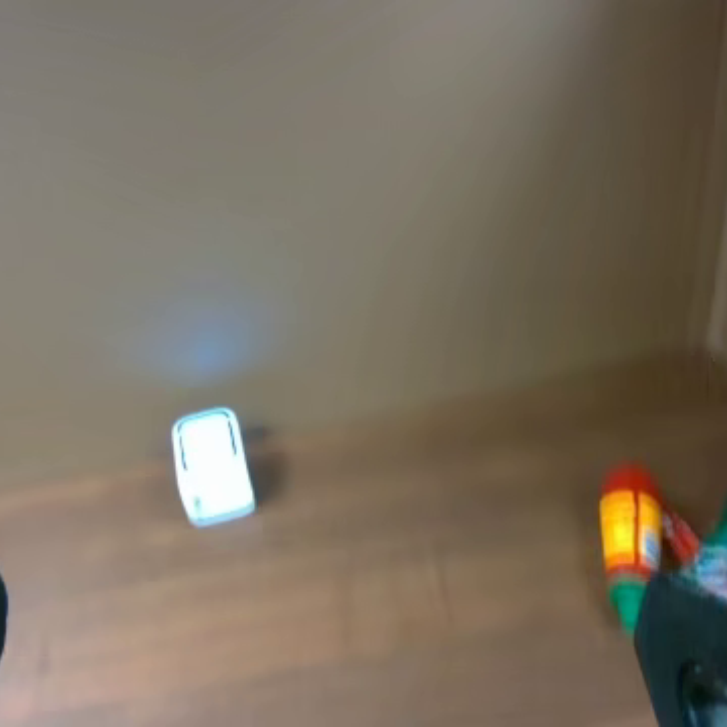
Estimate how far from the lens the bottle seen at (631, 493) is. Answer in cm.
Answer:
approx. 68.0 centimeters
